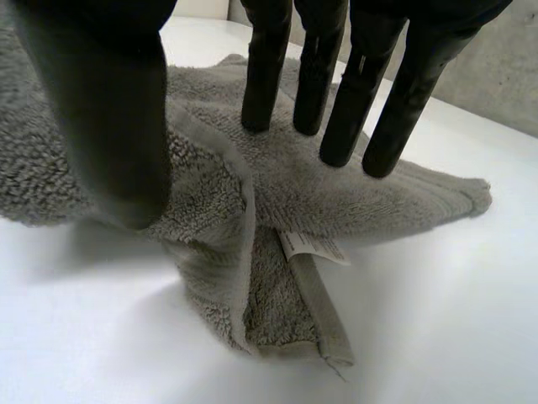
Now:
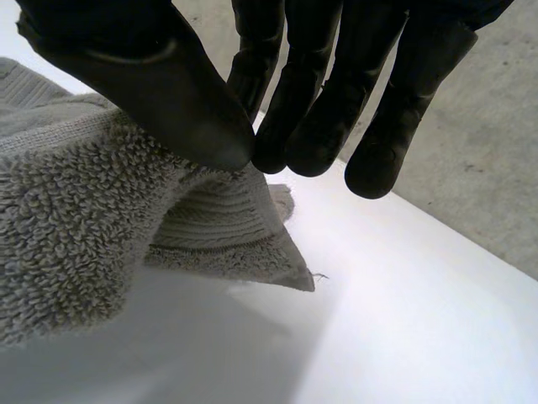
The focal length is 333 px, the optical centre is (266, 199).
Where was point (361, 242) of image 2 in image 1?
out of view
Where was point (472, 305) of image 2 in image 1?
out of view
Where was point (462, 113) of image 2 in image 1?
out of view
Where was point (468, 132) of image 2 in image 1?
out of view
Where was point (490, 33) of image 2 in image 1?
out of view
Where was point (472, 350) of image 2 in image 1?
out of view
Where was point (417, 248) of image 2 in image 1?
out of view
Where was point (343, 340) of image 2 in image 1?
out of view
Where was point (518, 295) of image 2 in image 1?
out of view
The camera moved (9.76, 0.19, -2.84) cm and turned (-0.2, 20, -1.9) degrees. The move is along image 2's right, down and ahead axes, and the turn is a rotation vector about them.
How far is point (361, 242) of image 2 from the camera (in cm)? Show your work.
Match in image 1: out of view, so can't triangulate
Depth ≈ 40.2 cm
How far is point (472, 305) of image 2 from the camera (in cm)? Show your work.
Match in image 1: out of view, so can't triangulate
Depth ≈ 38.1 cm
